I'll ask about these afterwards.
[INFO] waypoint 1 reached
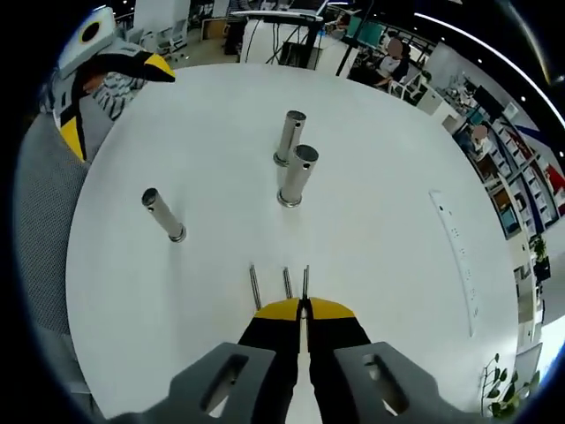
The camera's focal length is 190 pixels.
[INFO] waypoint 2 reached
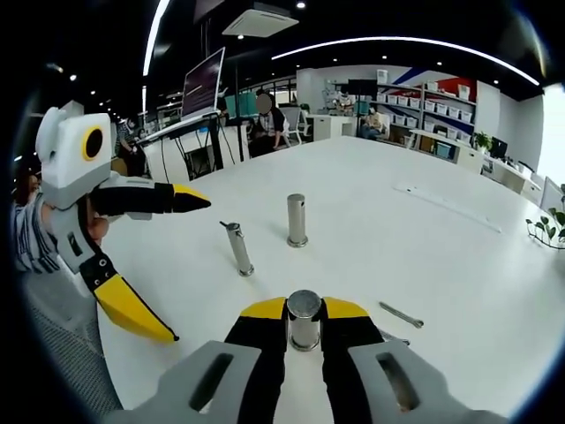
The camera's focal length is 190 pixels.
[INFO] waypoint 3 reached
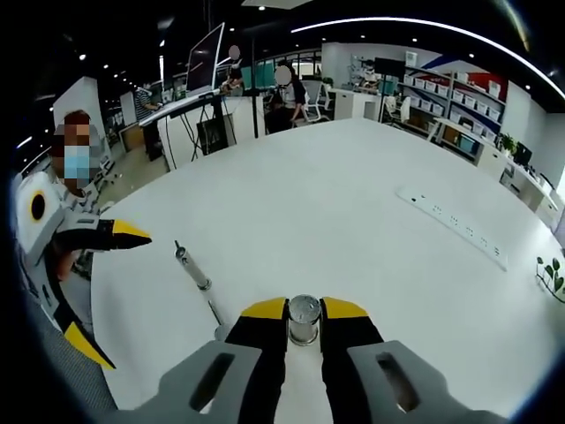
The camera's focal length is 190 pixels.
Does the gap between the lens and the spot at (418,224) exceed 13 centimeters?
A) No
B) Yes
B
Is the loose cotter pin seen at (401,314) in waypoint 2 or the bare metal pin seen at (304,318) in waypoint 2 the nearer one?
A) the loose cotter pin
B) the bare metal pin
B
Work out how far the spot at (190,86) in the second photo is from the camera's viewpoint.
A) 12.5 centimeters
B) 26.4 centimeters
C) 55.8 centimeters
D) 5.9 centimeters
C
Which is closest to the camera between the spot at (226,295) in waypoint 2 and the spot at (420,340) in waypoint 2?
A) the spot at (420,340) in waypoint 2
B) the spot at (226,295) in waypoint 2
A
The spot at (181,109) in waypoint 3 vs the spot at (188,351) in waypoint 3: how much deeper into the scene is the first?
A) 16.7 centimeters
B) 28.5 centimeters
B
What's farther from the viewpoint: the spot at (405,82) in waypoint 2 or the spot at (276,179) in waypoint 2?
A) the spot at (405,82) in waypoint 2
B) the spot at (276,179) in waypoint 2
A
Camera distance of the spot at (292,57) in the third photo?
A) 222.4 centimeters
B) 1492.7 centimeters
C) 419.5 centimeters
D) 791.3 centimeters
C
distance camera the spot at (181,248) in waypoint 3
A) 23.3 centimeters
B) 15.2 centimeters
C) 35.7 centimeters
B
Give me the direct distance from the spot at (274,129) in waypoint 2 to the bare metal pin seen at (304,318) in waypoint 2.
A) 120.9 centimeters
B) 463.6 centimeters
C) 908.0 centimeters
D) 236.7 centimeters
D
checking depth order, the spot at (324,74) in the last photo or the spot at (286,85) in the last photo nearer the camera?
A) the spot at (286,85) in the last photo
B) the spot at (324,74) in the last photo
A
